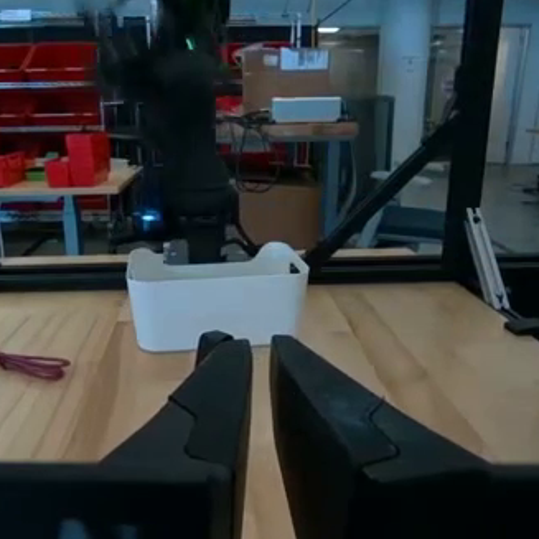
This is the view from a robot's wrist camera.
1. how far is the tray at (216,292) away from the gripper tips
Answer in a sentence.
The separation between the fingertips and the tray at (216,292) measures 17.3 inches.
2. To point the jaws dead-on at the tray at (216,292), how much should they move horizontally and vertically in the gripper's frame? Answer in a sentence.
In gripper coordinates, pointing the fingers straight at the tray at (216,292) calls for a shift of 0.6 inches left and 5.9 inches down.
